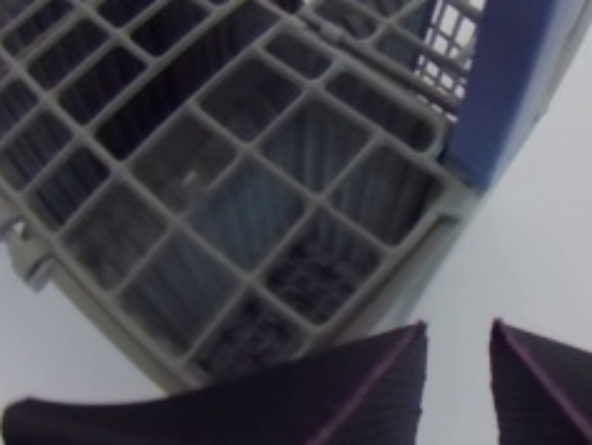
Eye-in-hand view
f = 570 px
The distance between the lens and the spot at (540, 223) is 23.3 cm.
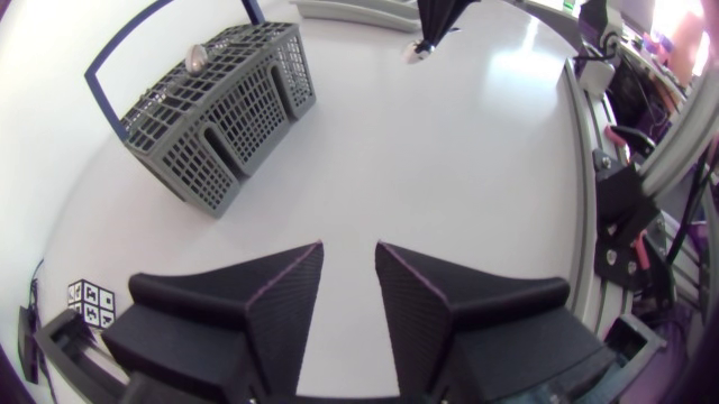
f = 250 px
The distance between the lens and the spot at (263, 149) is 28.3 cm.
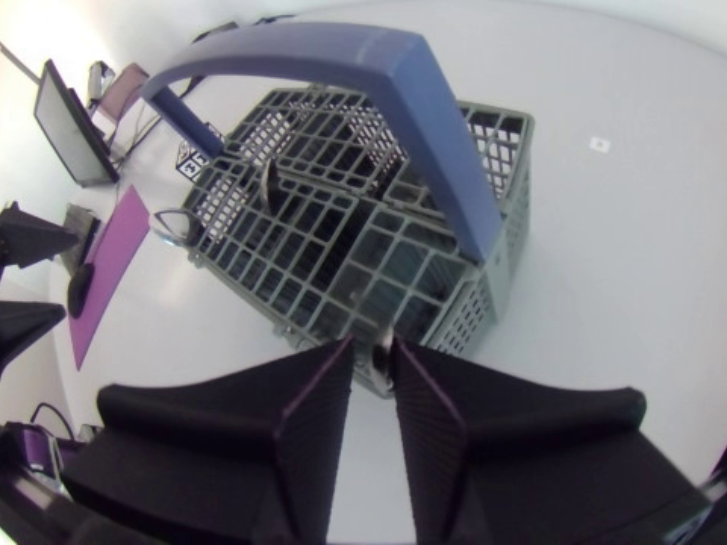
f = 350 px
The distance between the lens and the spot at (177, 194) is 50.0 cm.
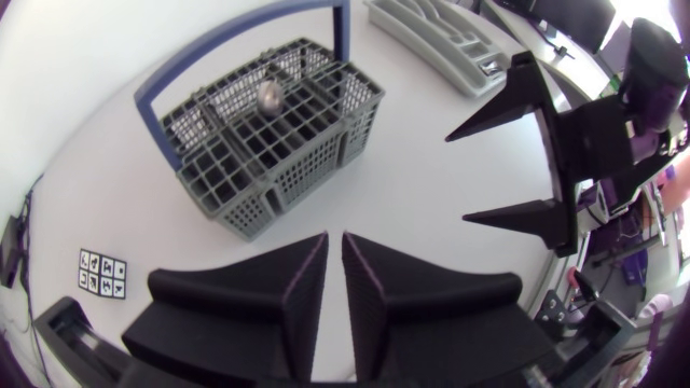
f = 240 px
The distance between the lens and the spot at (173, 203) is 30.0 cm.
